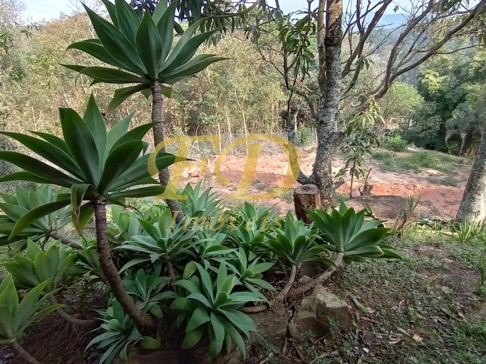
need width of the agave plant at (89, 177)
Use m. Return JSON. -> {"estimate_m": 0.9}
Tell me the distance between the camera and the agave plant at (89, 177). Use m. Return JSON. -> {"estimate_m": 1.3}
